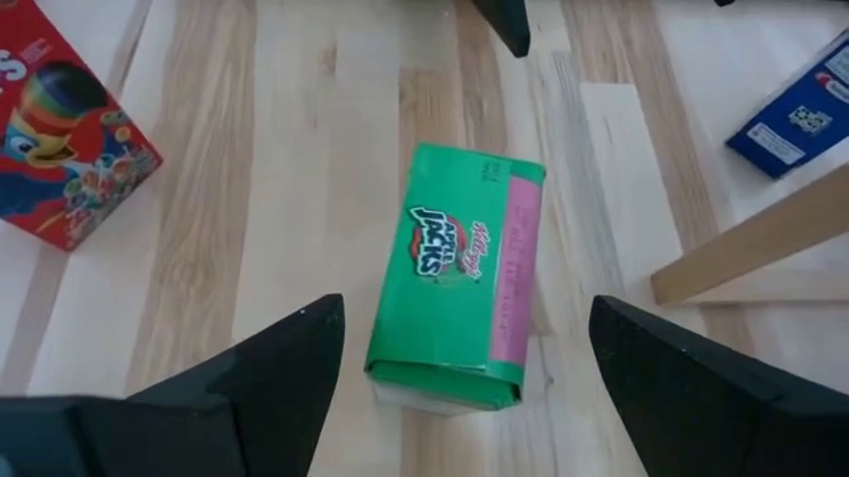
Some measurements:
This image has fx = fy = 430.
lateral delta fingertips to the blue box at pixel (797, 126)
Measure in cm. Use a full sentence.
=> Centering the tool tip on the blue box at pixel (797, 126) calls for a sideways translation of 23.3 cm to the right.
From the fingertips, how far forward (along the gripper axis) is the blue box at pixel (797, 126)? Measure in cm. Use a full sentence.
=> The fingertips would draw level with the blue box at pixel (797, 126) after a forward move of 19.2 cm.
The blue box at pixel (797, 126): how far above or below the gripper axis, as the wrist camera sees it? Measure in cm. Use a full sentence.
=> In the gripper's frame, the blue box at pixel (797, 126) sits relative to its pointing line, up or down, at 2.8 cm up.
